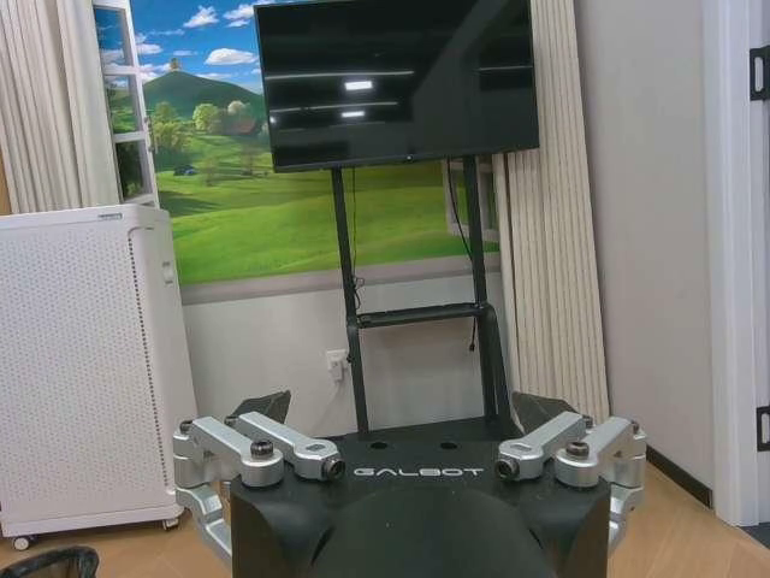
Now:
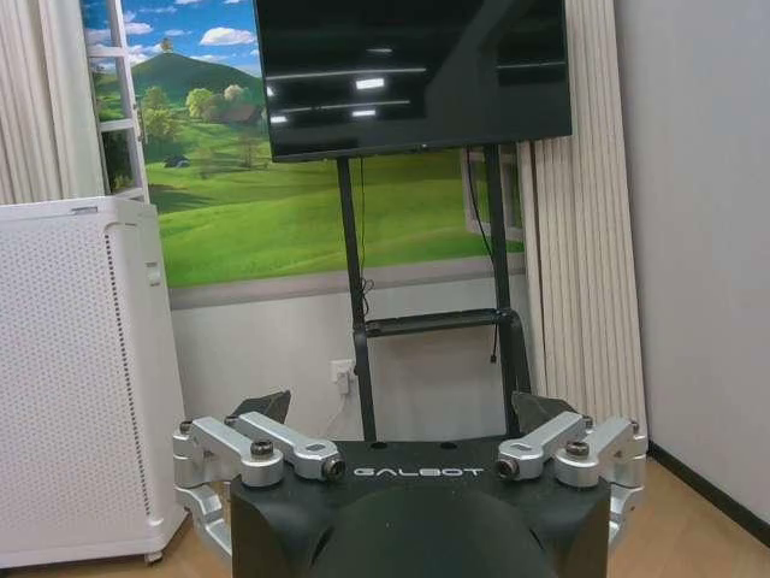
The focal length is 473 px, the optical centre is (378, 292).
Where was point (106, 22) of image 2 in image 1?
[119, 43]
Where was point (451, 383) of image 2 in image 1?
[435, 370]
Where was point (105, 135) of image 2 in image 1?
[118, 146]
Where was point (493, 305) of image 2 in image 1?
[472, 299]
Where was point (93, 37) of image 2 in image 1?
[107, 57]
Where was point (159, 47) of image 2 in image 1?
[168, 66]
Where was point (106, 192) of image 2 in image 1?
[120, 198]
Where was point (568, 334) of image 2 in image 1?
[538, 324]
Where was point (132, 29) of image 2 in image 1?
[143, 50]
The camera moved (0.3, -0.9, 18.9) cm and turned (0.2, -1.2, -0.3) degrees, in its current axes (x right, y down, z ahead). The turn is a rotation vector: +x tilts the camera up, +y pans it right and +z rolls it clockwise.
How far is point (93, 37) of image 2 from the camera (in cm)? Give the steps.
Same point in image 1: (107, 57)
Lens distortion: small
Corrected for the turn = (107, 57) rotated by (-0.2, 1.2, 0.3) degrees = (122, 60)
Disparity in x = 122 - 93 = 29 px
Pixels from centre = 122 - 378 = -256 px
Depth = (focal length * move right - pixels from centre * move ahead) / disparity = (473 * 0.3 - (-256) * 18.9) / 29 = (141.9 - (-4838.4)) / 29 = 4980.3 / 29 = 171.7 cm
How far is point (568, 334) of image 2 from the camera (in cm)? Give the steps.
Same point in image 1: (538, 324)
Lens distortion: small
Corrected for the turn = (538, 324) rotated by (-0.2, 1.2, 0.3) degrees = (549, 327)
Disparity in x = 549 - 568 = -19 px
Pixels from centre = 549 - 378 = 171 px
Depth = (focal length * move right - pixels from centre * move ahead) / disparity = (473 * 0.3 - 171 * 18.9) / (-19) = (141.9 - 3231.9) / (-19) = -3090 / (-19) = 162.6 cm
